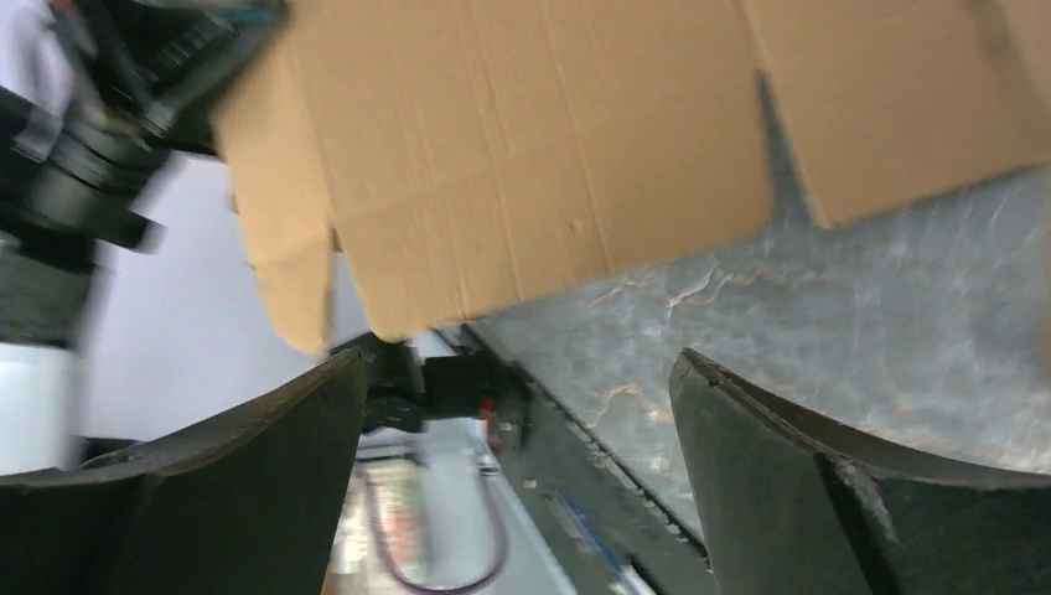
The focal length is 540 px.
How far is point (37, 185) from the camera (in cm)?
29.2
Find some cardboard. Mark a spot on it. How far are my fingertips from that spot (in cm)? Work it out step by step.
Where the fingertips would meet: pixel (517, 359), depth ~ 15.0 cm
Cardboard: pixel (516, 141), depth ~ 19.6 cm
Forward = object depth - fingertip depth = 19.6 - 15.0 = 4.6 cm
Right of the fingertips ~ -0.1 cm
Down from the fingertips ~ -7.4 cm
Straight-line distance = sqrt(forward**2 + right**2 + down**2) = sqrt(4.6**2 + (-0.1)**2 + (-7.4)**2) = 8.7 cm
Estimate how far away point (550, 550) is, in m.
0.42
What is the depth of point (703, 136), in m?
0.17
